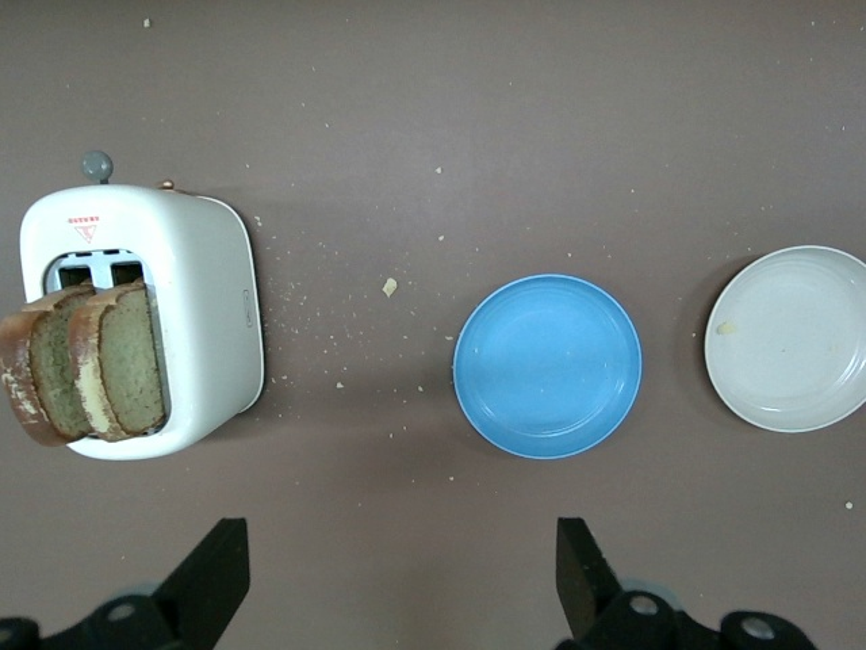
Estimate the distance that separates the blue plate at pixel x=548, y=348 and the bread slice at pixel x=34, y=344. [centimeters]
45.0 centimeters.
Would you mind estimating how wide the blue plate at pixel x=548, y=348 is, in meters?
0.200 meters.
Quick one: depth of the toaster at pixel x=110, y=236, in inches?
15.8 inches.
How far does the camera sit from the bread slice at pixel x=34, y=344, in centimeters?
34.8 centimeters.
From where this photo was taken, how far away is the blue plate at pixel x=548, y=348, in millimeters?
571 millimeters.
